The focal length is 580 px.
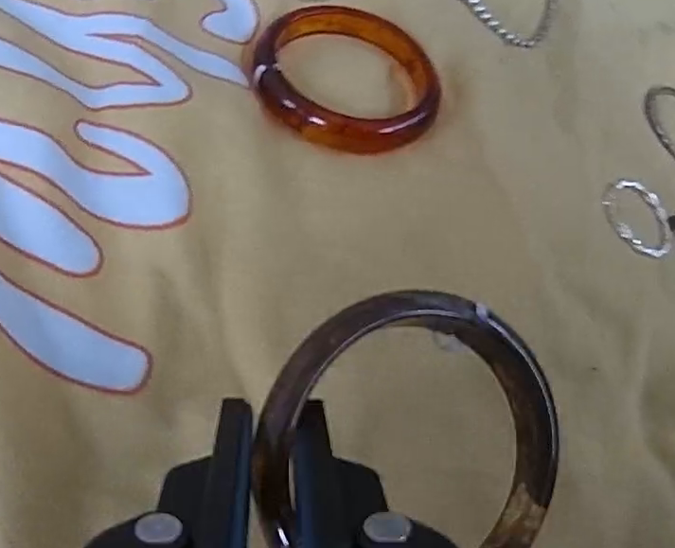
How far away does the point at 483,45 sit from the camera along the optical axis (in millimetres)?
257

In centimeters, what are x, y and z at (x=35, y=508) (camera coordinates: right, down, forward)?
(-7.4, 5.9, 12.2)

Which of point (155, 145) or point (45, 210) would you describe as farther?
point (155, 145)

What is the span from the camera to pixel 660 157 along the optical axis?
10.38 inches

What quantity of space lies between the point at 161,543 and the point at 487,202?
0.174 meters

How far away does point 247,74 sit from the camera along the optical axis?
20.7cm

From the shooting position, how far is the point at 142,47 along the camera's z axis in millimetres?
192

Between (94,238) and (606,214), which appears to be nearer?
(94,238)

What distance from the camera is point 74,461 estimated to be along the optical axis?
0.131 m

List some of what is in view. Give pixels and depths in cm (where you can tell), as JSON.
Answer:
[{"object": "yellow printed cloth", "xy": [112, 403], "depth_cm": 14.1}, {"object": "glossy dark-brown bangle", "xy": [519, 398]}]

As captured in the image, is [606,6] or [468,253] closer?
[468,253]

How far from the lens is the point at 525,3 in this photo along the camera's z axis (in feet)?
0.930

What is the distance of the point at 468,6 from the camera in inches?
10.53

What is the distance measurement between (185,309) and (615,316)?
0.523ft

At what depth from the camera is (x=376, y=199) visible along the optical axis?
200 mm

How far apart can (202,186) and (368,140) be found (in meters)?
0.065

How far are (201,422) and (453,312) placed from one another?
0.071 m

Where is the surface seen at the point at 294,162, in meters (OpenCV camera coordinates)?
(-0.014, -0.038, 0.196)
